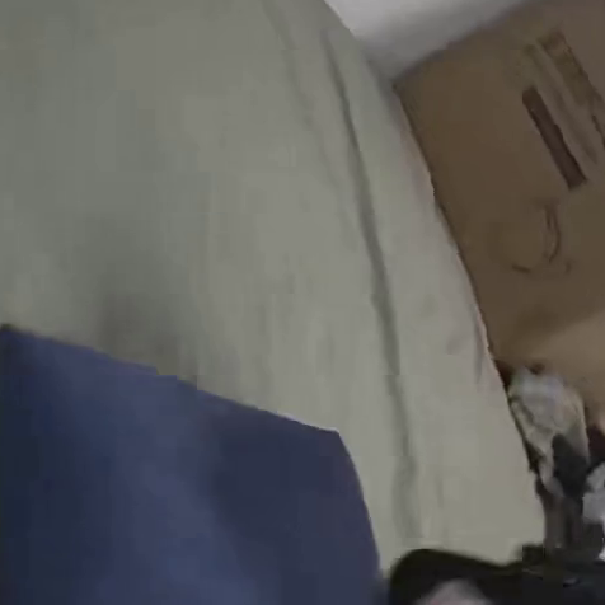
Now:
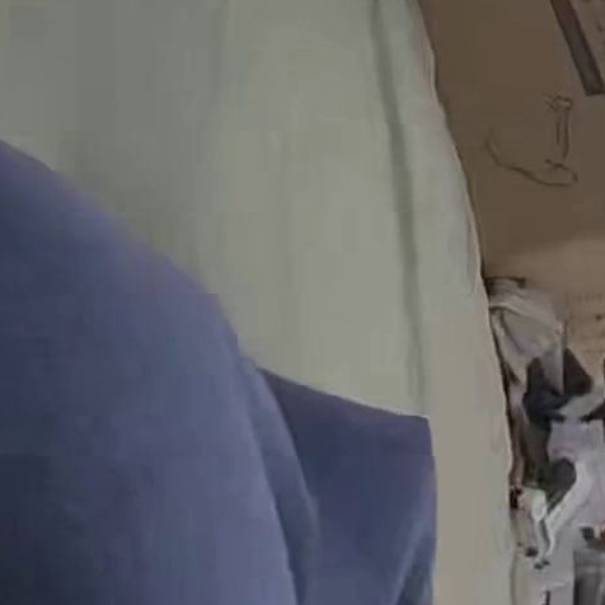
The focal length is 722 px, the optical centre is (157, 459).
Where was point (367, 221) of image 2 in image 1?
[346, 335]
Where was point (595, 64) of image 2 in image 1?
[573, 157]
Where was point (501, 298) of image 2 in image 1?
[518, 386]
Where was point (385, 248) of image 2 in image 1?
[366, 353]
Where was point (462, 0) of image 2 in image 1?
[452, 123]
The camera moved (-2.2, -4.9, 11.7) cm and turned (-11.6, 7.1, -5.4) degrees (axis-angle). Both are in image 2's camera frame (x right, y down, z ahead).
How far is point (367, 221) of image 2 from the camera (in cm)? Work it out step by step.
Match in image 1: (346, 335)
Lens distortion: too large to triangulate
Estimated depth ≈ 31.8 cm
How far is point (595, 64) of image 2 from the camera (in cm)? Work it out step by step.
Match in image 1: (573, 157)
Lens distortion: too large to triangulate
Estimated depth ≈ 71.6 cm
